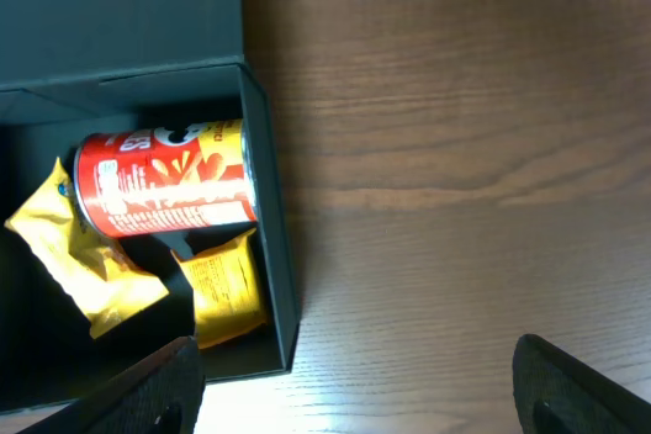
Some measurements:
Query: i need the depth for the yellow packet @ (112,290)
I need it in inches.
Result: I'd say 10.1 in.
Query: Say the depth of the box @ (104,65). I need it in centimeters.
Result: The depth is 20.8 cm.
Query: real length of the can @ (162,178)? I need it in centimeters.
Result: Somewhere around 9.2 cm.
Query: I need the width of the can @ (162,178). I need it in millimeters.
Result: Something like 57 mm.
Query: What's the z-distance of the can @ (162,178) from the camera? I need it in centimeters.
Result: About 21.3 cm from the camera.
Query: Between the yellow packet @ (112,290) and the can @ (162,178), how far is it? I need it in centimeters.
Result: Close to 9.7 cm.
